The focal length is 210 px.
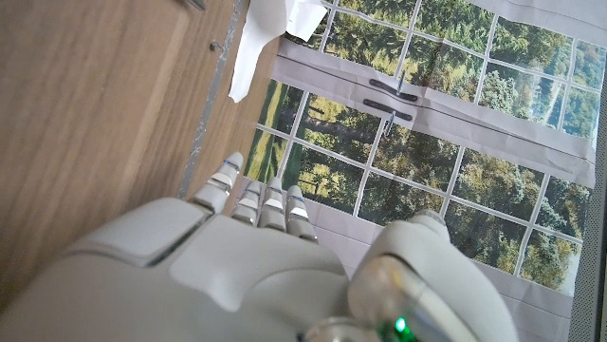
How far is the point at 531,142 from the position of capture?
0.496 meters

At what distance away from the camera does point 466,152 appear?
50.7cm

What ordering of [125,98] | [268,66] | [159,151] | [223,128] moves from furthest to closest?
[268,66] > [223,128] > [159,151] > [125,98]

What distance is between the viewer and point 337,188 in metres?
0.510

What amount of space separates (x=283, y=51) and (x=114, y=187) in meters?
0.486

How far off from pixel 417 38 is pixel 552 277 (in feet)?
2.001

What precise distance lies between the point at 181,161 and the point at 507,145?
67.0 cm

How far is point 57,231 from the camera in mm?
106

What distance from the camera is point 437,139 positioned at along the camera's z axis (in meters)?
0.509

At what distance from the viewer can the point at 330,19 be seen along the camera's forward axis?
0.534 meters

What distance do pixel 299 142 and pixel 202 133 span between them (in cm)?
29.3

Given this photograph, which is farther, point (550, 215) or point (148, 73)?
point (550, 215)

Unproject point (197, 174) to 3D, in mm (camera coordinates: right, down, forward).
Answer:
(-130, -4, 250)

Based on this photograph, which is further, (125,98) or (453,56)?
(453,56)

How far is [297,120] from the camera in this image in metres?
0.513

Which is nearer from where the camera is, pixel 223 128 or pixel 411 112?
pixel 223 128

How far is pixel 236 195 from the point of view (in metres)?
0.465

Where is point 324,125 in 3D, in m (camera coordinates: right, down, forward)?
(0.042, -0.119, 0.519)

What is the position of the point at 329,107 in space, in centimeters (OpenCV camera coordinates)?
(5.4, -16.1, 52.2)

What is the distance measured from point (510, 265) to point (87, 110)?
0.741 meters

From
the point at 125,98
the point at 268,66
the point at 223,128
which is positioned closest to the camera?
the point at 125,98

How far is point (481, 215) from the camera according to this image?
504 millimetres

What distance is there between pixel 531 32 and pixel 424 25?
0.268 m
